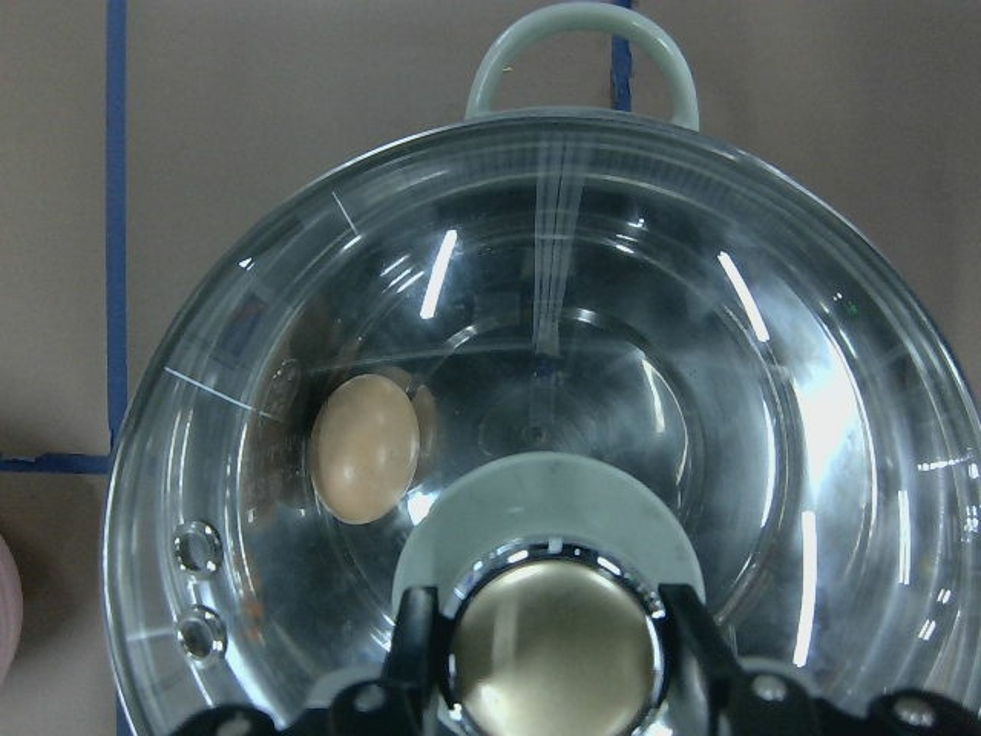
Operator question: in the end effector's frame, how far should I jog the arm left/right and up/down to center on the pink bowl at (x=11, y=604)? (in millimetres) Left 230 millimetres, then down 63 millimetres
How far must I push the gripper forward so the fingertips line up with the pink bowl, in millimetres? Around 153 millimetres
